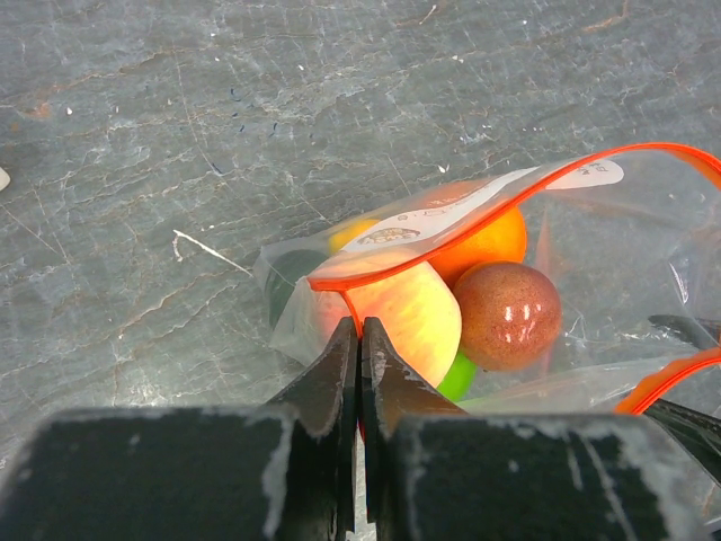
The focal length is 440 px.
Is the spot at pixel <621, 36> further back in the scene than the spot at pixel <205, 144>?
yes
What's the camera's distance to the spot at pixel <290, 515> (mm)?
Estimated at 36 millimetres.
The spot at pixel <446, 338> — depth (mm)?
Its depth is about 198 millimetres.
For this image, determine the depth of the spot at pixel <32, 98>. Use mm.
Somewhere near 328 millimetres.
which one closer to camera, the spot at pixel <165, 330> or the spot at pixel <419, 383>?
The spot at pixel <419, 383> is closer.
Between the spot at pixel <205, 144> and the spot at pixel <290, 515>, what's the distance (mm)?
Around 366 millimetres, point to point.
